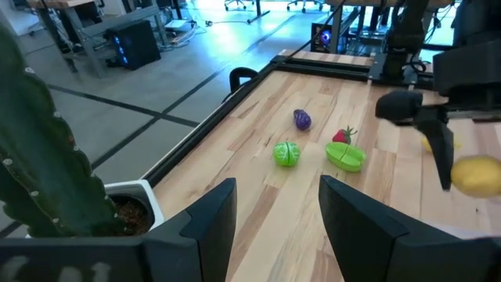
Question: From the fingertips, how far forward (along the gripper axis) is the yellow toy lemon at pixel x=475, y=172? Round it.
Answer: About 12 cm

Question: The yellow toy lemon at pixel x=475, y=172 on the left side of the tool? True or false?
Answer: False

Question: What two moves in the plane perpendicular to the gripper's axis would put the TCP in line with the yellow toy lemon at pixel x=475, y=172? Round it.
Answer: Right 21 cm, down 5 cm

